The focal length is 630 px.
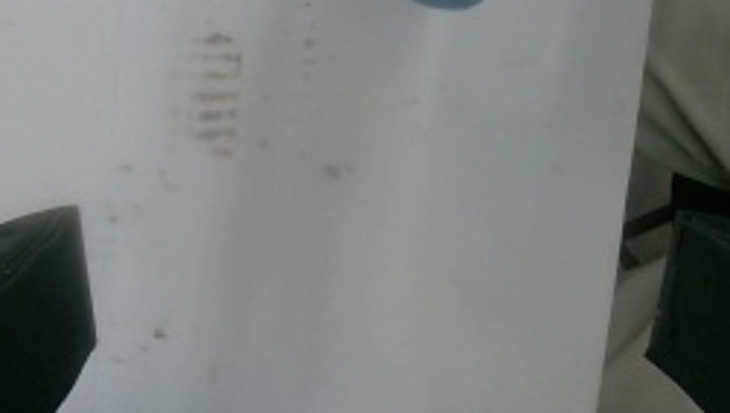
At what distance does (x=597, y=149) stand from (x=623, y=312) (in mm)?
210

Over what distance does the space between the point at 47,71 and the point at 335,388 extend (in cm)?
25.9

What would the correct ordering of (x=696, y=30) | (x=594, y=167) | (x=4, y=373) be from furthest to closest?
(x=696, y=30)
(x=594, y=167)
(x=4, y=373)

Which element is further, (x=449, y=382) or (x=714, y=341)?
(x=449, y=382)

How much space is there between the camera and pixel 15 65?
0.371 metres

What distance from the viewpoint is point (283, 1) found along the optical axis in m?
0.362

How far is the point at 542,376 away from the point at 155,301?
0.230m

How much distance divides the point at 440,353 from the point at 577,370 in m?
0.076

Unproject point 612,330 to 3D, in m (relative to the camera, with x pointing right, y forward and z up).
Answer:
(0.191, 0.510, -0.097)

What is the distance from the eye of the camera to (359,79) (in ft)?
1.188

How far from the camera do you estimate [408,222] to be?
365 millimetres

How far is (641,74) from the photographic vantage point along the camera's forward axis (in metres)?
0.356

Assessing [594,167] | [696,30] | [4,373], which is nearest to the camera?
[4,373]

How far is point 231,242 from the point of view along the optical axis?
36.9 cm

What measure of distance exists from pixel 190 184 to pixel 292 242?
70mm

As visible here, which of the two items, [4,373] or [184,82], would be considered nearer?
[4,373]

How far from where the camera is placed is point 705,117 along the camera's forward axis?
0.499 m

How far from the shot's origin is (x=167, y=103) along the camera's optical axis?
0.367 m

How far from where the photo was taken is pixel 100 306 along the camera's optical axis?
37.5cm

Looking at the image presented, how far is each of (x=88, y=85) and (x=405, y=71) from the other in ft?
0.623

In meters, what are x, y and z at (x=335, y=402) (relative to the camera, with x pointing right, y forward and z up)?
(-0.018, 0.370, -0.116)

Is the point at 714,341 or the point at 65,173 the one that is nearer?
the point at 714,341

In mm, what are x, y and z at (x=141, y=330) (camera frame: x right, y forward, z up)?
(-137, 374, -76)
